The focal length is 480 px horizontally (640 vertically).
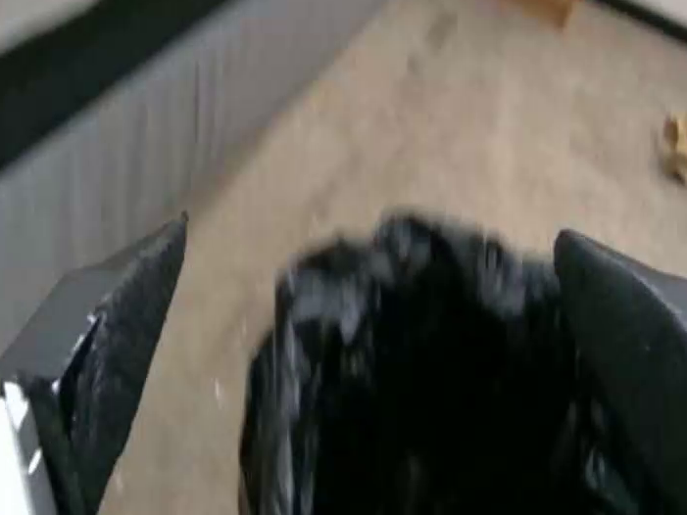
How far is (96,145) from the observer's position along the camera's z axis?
452 millimetres

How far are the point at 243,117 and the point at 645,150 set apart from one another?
3.016 feet

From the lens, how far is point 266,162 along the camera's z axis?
0.767m

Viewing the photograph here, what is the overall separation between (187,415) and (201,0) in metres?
0.348

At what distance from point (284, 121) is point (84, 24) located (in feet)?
1.512

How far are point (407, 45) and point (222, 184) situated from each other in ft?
1.945

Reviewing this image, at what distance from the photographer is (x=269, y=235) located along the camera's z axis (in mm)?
684

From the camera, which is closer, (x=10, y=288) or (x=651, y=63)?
(x=10, y=288)

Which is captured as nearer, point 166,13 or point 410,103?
point 166,13

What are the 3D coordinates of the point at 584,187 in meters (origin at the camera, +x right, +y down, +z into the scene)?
(0.475, -0.104, 0.949)

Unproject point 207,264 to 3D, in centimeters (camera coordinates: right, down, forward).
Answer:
(-17.9, 0.7, 62.8)

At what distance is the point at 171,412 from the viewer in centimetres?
51.2

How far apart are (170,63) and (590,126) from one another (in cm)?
95.3

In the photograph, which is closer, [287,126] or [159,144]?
[159,144]

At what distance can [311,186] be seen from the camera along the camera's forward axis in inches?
30.02

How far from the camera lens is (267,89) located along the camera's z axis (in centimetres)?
77.0

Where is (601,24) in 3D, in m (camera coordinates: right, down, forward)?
(0.803, -0.545, 1.488)

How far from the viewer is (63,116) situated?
400mm

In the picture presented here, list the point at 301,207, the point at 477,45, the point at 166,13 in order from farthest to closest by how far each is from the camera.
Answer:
the point at 477,45 → the point at 301,207 → the point at 166,13

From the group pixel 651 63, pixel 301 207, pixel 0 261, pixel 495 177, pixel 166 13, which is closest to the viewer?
pixel 0 261

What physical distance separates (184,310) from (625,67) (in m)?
1.331

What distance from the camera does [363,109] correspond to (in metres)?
0.918

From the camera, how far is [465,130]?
0.963 metres
